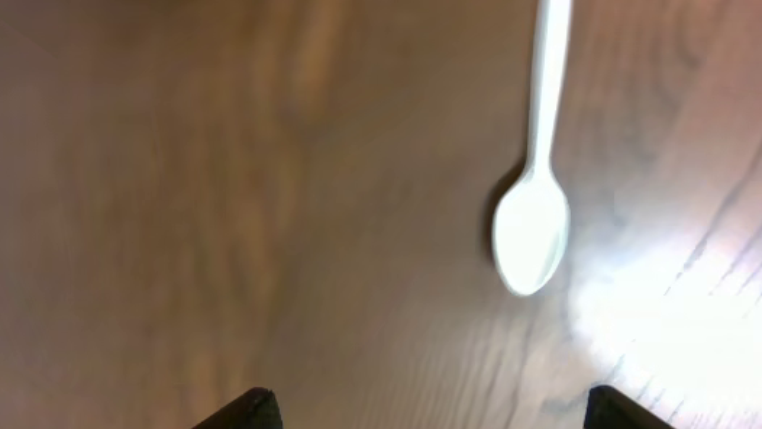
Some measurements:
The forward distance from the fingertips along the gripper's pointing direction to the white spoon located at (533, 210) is 16.9cm.
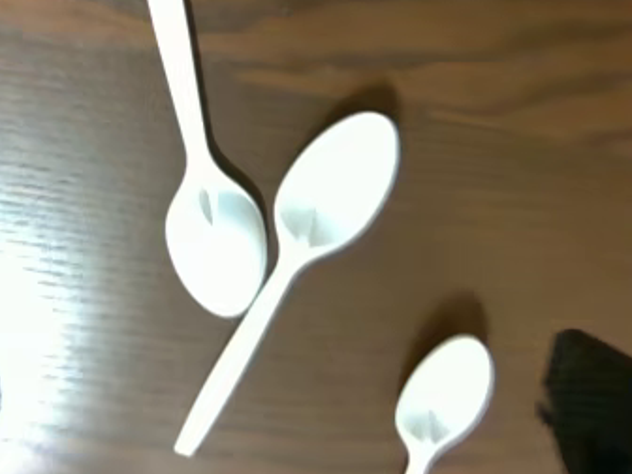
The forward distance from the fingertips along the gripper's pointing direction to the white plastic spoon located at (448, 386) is 12.3cm.
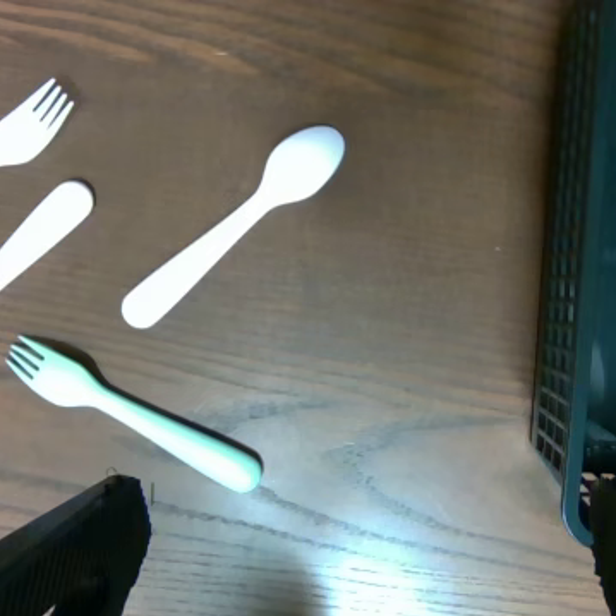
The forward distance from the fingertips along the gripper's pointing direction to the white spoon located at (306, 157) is 24.8cm.
